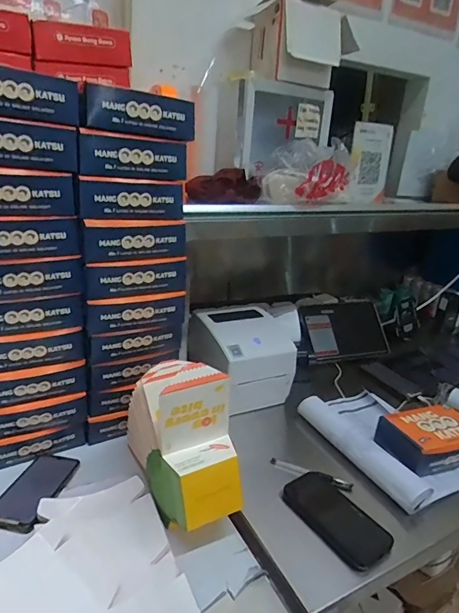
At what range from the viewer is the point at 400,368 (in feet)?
3.849

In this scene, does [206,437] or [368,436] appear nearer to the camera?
[206,437]

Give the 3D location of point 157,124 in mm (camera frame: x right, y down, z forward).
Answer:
(-116, -291, 684)

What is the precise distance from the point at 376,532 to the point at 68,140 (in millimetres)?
760

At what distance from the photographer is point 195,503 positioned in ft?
1.958

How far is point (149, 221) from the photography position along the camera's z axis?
0.715m

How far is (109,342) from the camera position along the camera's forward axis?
75.4 cm

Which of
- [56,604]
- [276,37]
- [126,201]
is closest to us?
[56,604]

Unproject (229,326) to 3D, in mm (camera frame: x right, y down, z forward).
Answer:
(1, 42, 909)

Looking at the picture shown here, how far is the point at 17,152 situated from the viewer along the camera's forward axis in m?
0.600

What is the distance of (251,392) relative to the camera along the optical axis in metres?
0.905

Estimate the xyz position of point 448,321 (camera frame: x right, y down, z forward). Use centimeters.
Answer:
(77.1, 5.2, 150.8)

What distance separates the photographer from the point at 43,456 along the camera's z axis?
2.588 feet

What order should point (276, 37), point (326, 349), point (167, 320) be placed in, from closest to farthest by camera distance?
point (167, 320) → point (276, 37) → point (326, 349)

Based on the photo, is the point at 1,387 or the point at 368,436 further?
the point at 368,436

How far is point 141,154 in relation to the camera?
686mm

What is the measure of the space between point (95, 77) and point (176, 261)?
41.6cm

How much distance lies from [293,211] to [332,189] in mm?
154

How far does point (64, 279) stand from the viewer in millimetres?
686

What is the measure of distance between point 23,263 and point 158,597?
0.503 m

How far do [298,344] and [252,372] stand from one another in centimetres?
27.5

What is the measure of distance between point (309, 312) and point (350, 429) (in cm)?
42.5
